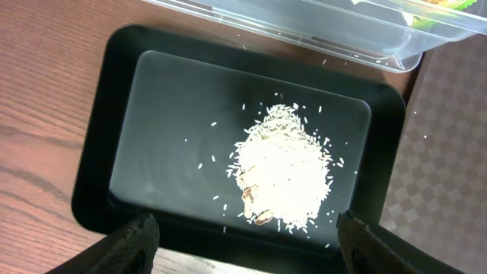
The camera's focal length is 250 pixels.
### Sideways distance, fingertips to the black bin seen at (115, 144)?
131 mm to the left, roughly.

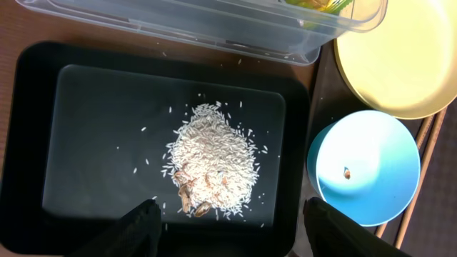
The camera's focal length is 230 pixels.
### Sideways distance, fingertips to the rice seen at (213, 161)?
18 mm to the left, roughly.

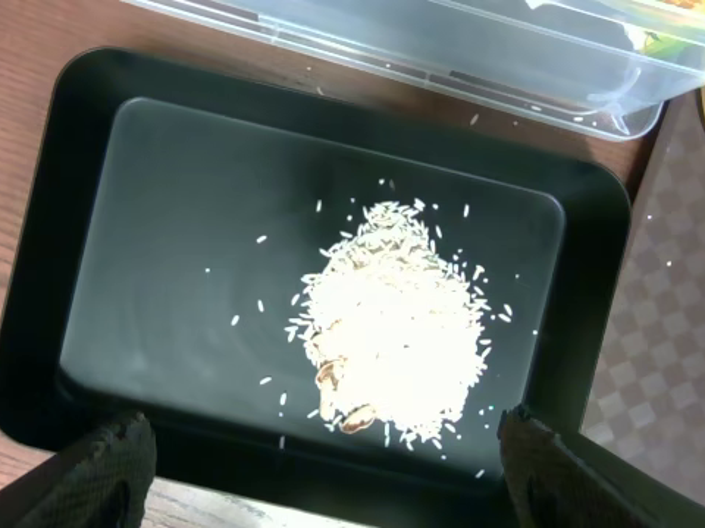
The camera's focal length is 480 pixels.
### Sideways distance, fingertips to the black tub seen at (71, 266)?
130 mm to the left, roughly.

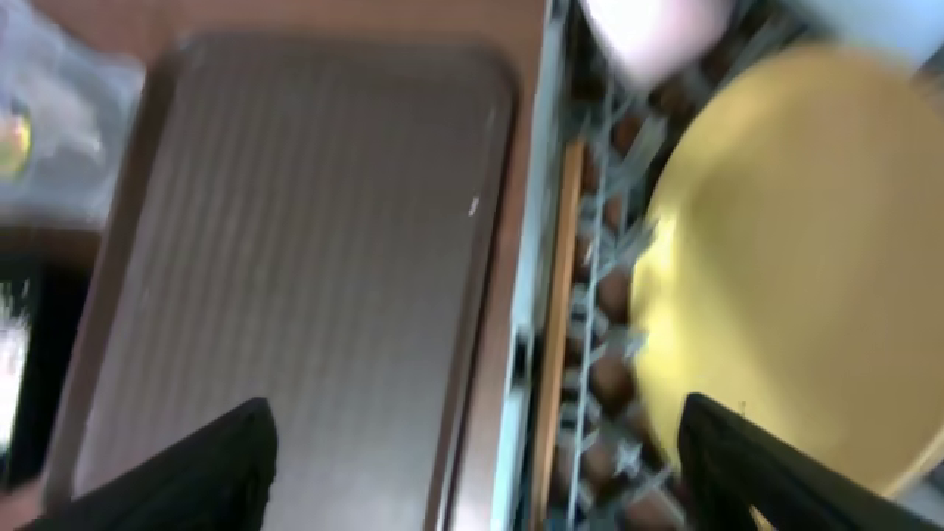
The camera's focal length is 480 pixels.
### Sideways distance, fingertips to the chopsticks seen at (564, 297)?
59 mm to the right, roughly.

